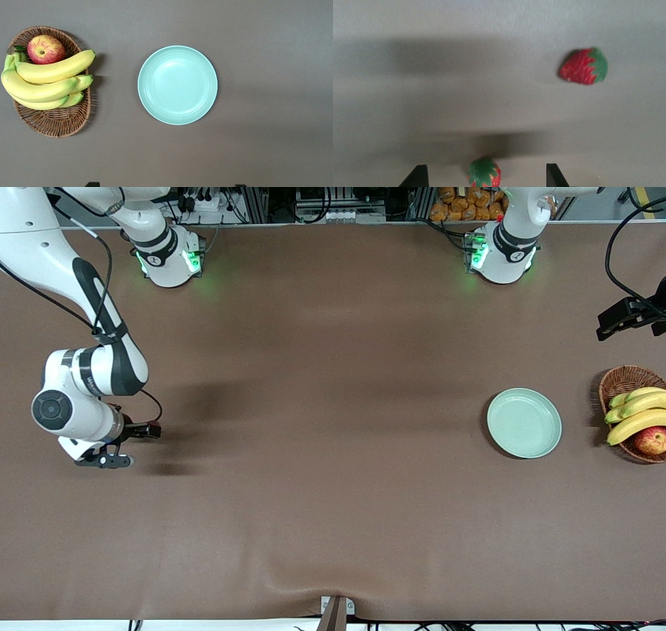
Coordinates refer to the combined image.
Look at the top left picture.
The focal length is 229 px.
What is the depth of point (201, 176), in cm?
65.3
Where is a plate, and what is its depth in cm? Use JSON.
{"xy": [178, 84], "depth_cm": 58.6}
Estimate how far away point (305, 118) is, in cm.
60.3
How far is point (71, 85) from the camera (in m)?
0.512
